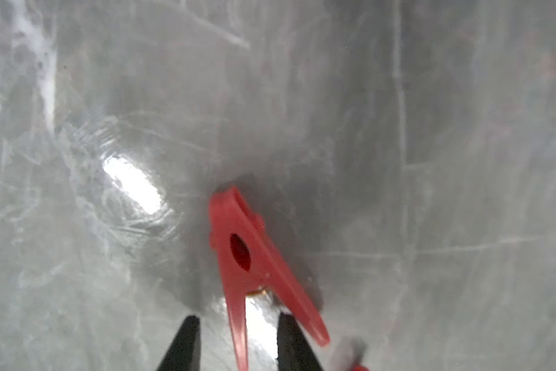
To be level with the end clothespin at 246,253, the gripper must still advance 9 millimetres.
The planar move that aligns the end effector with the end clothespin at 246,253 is 1 millimetre right and 22 millimetres up.
